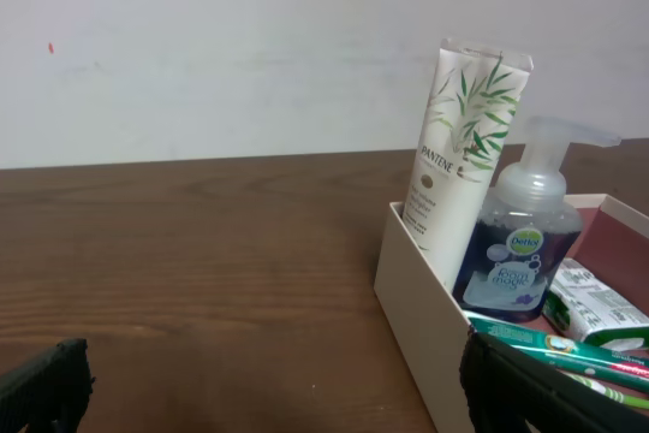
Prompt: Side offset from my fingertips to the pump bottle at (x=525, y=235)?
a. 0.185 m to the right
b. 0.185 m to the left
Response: a

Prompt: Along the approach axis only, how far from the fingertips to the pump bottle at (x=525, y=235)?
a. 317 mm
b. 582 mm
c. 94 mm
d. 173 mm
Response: d

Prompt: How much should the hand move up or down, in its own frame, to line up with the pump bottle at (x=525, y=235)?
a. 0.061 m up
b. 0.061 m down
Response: b

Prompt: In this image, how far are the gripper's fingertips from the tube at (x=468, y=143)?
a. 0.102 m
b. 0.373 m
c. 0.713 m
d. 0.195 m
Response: d

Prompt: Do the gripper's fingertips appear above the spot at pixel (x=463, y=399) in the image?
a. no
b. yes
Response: b

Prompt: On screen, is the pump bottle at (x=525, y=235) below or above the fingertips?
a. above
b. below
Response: a

